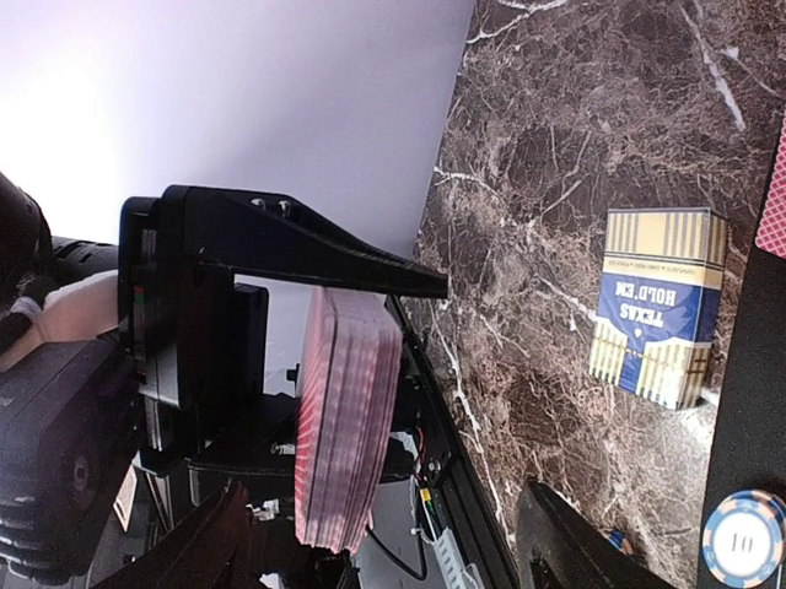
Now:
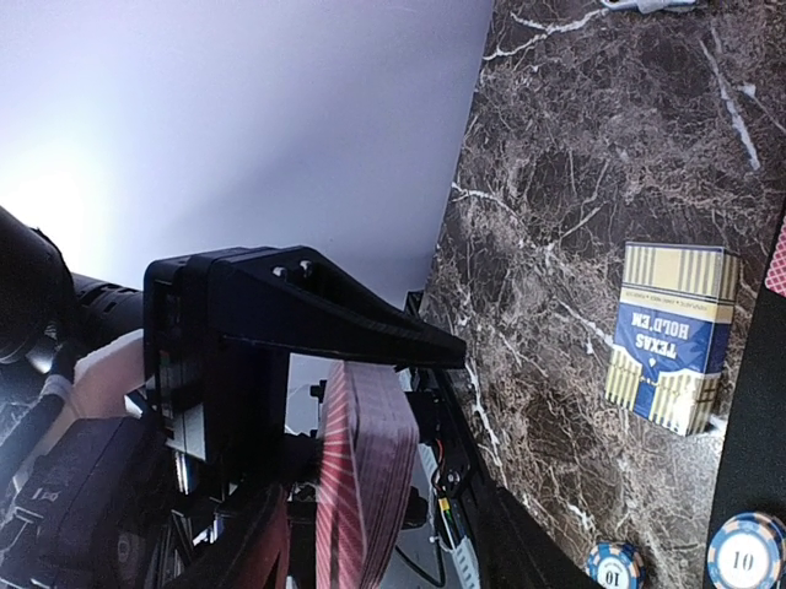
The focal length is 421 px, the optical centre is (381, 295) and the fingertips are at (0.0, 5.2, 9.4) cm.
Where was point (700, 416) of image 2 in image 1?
[691, 389]
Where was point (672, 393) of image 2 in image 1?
[660, 364]
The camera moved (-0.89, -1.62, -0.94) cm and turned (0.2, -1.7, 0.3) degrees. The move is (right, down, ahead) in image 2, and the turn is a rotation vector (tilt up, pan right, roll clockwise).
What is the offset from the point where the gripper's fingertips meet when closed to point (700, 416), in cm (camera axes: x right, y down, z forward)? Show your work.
In image 1: (691, 389)
Lens distortion: too large to triangulate
Estimated depth ≈ 15.5 cm
Right of the camera ≈ 15.2 cm
Down from the camera ≈ 5.8 cm
From the fingertips = (right, down, depth) - fingertips = (15.2, 5.8, 15.5) - (0.0, 5.2, 9.4) = (15.2, 0.6, 6.1) cm
Between the fingers? no
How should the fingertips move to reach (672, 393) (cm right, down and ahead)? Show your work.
In image 1: (660, 364)
Lens distortion: too large to triangulate
Estimated depth ≈ 16.7 cm
Right of the camera ≈ 14.1 cm
Down from the camera ≈ 4.8 cm
From the fingertips = (right, down, depth) - fingertips = (14.1, 4.8, 16.7) - (0.0, 5.2, 9.4) = (14.1, -0.4, 7.3) cm
Between the fingers? no
